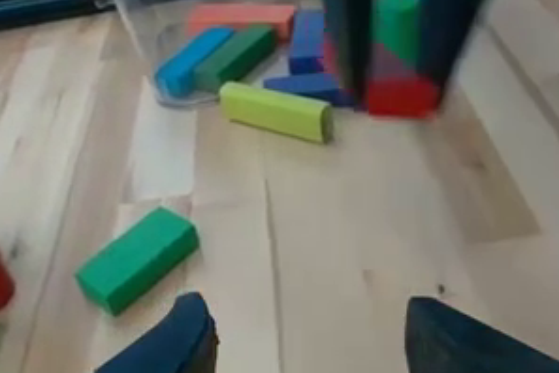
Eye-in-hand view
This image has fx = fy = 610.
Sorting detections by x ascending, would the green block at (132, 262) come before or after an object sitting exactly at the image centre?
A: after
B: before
B: before
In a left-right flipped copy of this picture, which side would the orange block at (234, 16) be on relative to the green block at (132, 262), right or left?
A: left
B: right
A: left
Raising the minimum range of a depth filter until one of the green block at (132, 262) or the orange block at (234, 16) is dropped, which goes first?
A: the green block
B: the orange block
A: the green block
